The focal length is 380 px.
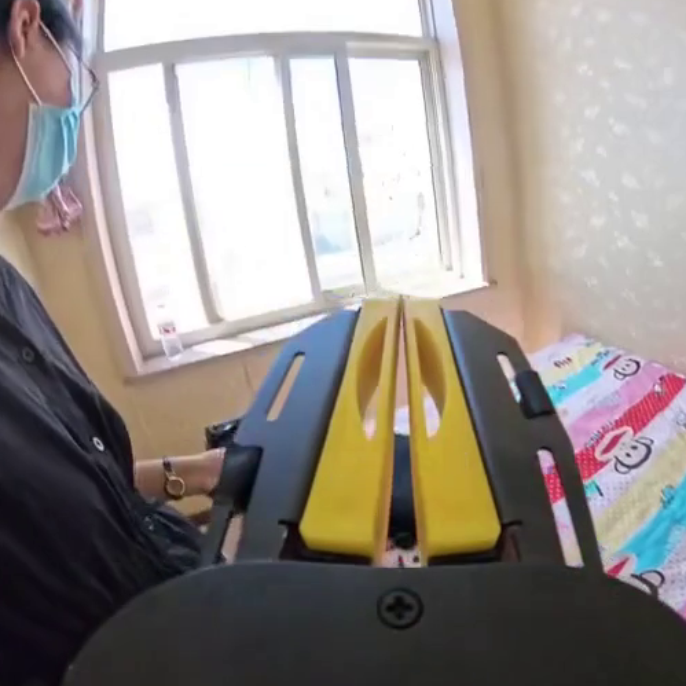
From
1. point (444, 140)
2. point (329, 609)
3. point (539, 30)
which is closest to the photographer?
point (329, 609)

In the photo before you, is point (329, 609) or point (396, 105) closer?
point (329, 609)

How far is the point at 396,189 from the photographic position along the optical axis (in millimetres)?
2055

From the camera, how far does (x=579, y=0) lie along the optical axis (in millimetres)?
1131

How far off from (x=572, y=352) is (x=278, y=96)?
201.7cm

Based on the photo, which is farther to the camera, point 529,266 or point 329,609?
point 529,266

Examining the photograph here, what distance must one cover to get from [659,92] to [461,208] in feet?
4.185

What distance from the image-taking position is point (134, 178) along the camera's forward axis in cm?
165.1

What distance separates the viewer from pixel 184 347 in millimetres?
1897

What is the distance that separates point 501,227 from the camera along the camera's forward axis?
6.841 ft

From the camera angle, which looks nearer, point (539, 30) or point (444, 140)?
point (539, 30)

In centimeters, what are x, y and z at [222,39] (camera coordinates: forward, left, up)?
(155.7, 68.2, 151.8)

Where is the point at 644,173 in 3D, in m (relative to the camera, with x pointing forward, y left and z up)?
(1.238, -1.303, 0.729)

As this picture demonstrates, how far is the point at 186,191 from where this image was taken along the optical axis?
174.2cm

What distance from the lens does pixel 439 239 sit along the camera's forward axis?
86.92 inches

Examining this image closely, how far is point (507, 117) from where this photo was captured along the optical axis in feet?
6.172

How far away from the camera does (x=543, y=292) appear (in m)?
2.060

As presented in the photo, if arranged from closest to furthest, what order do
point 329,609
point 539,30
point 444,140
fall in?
point 329,609
point 539,30
point 444,140

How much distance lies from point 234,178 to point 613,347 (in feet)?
7.007

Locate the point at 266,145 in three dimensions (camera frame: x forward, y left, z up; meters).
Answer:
(1.799, 0.420, 0.994)

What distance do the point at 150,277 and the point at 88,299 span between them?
32.9 cm

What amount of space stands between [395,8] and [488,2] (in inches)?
22.84

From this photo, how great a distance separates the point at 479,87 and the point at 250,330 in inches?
73.48
